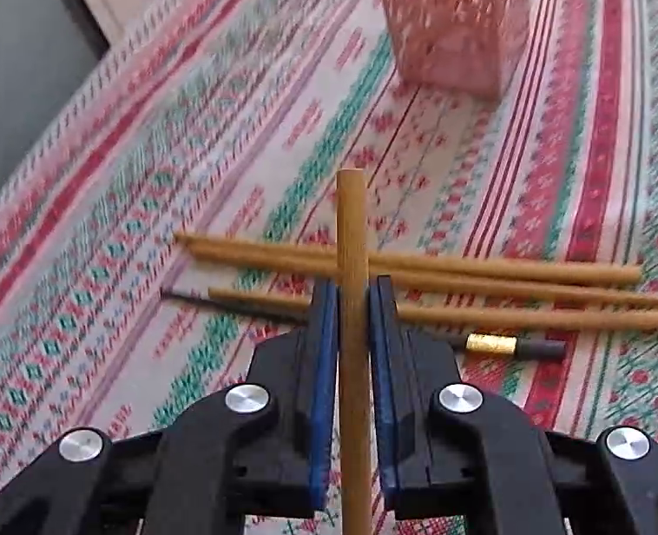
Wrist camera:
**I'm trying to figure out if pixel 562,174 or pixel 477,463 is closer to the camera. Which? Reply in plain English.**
Pixel 477,463, it seems.

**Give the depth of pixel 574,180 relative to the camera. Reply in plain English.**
Looks like 25.4 cm.

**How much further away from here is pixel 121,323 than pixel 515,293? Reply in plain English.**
by 5.3 cm

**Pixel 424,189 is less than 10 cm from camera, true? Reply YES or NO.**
NO

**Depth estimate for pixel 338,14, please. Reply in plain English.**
Roughly 38.6 cm.

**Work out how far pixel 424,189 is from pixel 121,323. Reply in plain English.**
roughly 18.2 cm

